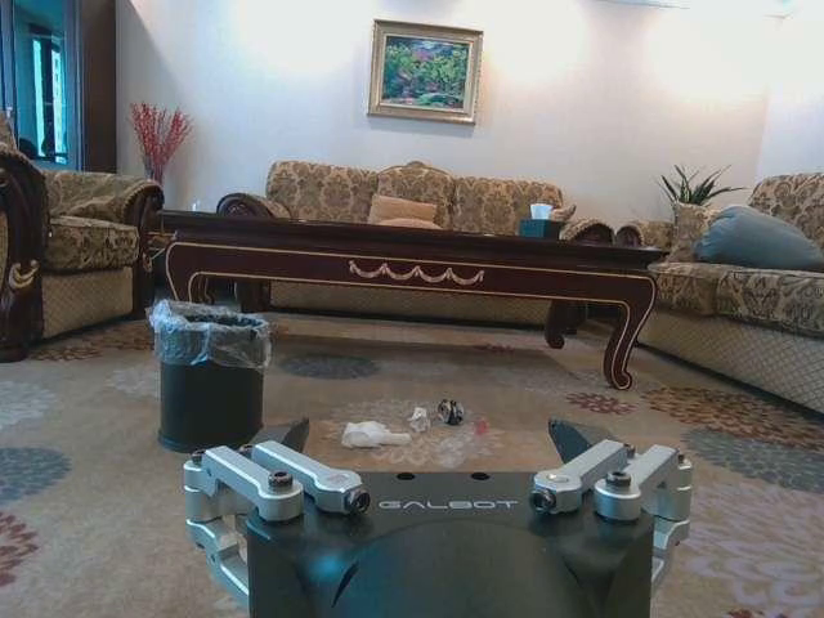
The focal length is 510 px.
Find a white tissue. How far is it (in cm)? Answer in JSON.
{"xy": [363, 437], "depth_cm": 113.7}
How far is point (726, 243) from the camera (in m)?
2.210
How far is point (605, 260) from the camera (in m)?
1.731
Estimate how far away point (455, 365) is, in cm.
198.5
